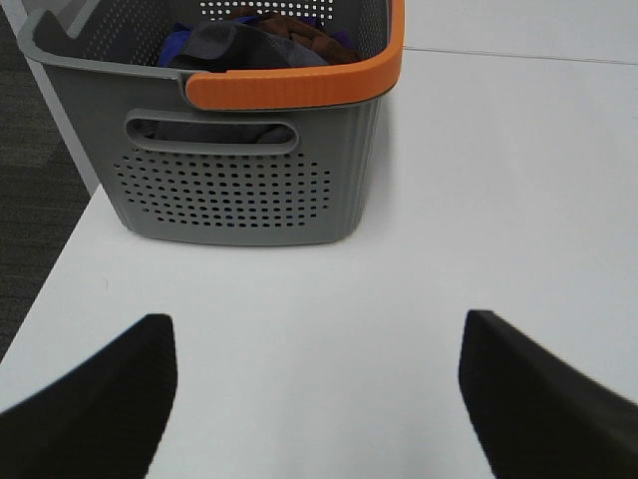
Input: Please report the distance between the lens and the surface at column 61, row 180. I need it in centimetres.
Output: The camera is separated from the surface at column 61, row 180 by 152.9 centimetres.
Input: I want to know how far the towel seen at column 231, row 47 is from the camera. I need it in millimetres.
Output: Along the camera's viewing axis, the towel seen at column 231, row 47 is 498 millimetres out.
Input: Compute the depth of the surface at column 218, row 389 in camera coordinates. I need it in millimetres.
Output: In camera coordinates, the surface at column 218, row 389 has a depth of 368 millimetres.
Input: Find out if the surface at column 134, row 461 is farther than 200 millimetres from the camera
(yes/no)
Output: no
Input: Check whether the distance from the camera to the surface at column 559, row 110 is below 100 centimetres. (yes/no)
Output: yes
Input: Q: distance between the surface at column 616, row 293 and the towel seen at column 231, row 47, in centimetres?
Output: As the crow flies, the surface at column 616, row 293 to the towel seen at column 231, row 47 is 42.5 centimetres.
